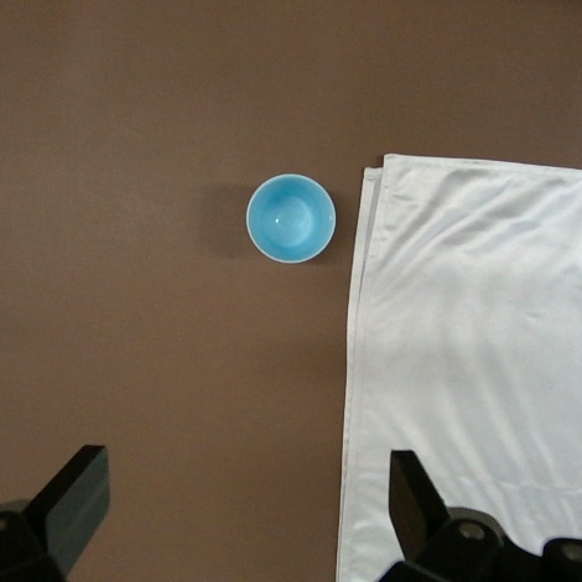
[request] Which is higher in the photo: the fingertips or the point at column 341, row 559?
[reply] the fingertips
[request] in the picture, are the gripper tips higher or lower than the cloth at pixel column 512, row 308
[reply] lower
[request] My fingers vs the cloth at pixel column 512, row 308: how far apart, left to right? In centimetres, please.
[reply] 25.8 cm right
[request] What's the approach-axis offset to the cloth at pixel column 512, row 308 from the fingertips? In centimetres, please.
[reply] 34.9 cm
